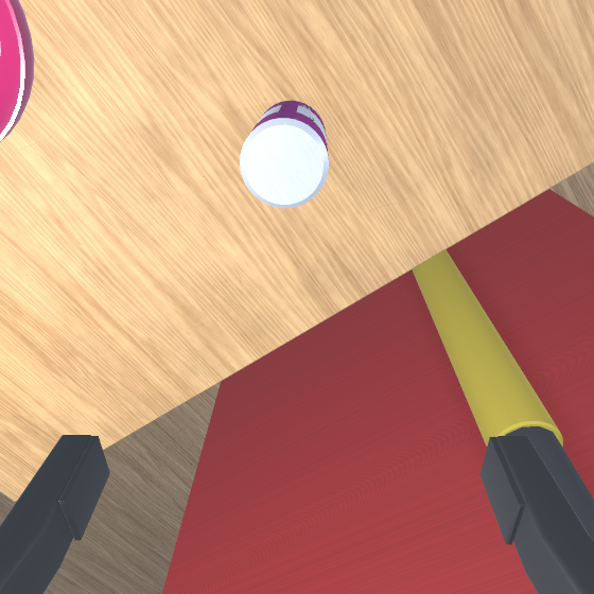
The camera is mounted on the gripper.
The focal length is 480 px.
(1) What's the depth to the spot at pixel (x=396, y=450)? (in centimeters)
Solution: Its depth is about 78.7 cm.
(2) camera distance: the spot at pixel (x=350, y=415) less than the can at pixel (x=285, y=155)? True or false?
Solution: false
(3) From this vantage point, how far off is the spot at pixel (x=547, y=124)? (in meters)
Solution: Somewhere near 0.447 m.
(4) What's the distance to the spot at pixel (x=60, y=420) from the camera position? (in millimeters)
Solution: 641 mm or so.
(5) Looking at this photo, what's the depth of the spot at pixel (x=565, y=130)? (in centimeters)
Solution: The camera is 44.9 cm from the spot at pixel (x=565, y=130).
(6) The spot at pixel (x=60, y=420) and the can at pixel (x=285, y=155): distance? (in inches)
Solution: I'd say 19.7 in.
